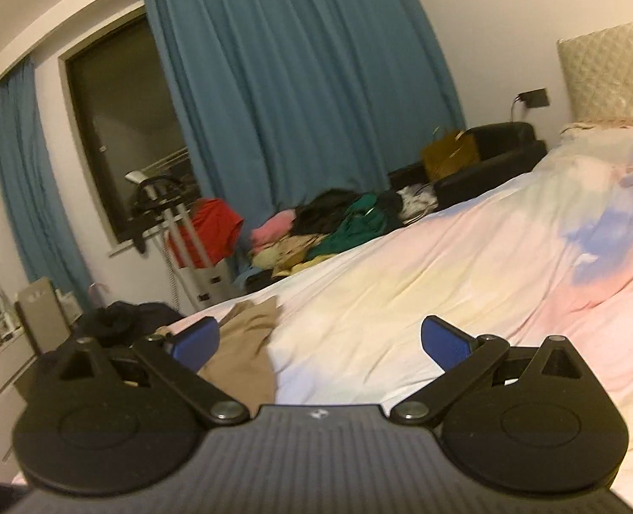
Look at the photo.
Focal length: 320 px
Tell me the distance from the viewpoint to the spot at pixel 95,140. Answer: 1.628 meters
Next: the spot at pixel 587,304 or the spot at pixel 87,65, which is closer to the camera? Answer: The spot at pixel 587,304
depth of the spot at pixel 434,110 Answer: 1.783 meters
